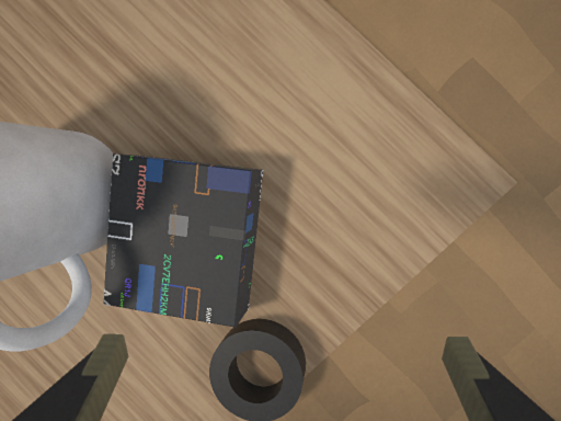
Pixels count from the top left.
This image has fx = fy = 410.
Q: Say how far the box at [182, 238] is from pixel [272, 154]. Use millimeters. A rough figure will do.
A: Around 70 mm.
Q: Would you say the mug at [50, 216] lies more than 400 mm from where the camera is?
A: No.
Q: From the camera's point of view, is pixel [377, 383] more than 100 mm away?
A: Yes.
Q: For this image, determine the depth of the box at [182, 238]. Use millimeters. A rough figure will do.
A: Around 222 mm.
Q: Report the depth value at pixel [64, 193]. Use millimeters. A rough figure will do.
A: Around 199 mm.
Q: Which is at a greater distance from the camera, pixel [328, 29] or pixel [19, 248]?
A: Pixel [328, 29].
Q: Work out how far the mug at [50, 216] is from pixel [377, 383]. Use millimeters. A rough figure will do.
A: Around 200 mm.
Q: camera to pixel [421, 228] distance pls
Use millimeters. A rough figure will do.
A: Around 232 mm.
